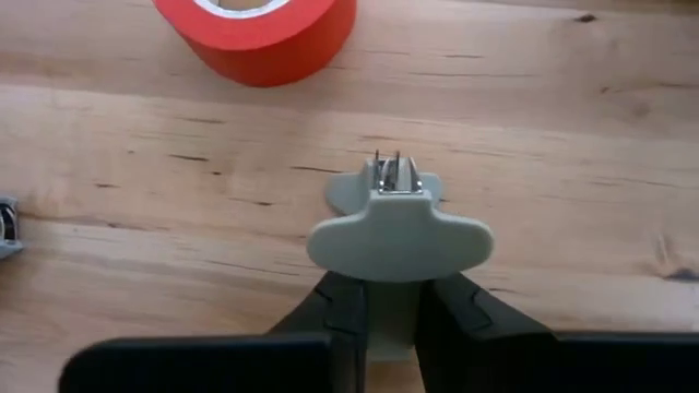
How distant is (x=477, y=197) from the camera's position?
0.371 feet

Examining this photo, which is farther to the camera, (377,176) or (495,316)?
(377,176)

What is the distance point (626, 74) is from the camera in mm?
116

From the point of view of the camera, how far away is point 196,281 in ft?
0.382

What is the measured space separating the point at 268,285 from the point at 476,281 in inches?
2.63

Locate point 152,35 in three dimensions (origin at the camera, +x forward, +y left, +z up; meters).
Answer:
(0.128, 0.075, 0.060)

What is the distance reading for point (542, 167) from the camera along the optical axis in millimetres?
113

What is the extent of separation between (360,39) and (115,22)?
0.092m

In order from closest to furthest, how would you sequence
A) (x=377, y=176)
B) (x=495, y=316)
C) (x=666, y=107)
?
(x=495, y=316)
(x=377, y=176)
(x=666, y=107)

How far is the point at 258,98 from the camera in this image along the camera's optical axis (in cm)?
12.3

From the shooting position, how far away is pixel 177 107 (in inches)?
4.90

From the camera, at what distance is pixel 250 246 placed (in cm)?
11.7

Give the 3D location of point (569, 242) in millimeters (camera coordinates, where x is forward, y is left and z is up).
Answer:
(110, -67, -14)

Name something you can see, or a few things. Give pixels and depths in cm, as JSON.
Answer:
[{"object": "grey claw-shaped staple remover", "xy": [395, 235], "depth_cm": 7.2}]

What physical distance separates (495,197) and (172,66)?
0.399 ft

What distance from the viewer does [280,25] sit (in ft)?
0.320

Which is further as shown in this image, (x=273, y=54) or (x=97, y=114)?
(x=97, y=114)

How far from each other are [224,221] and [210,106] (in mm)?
41
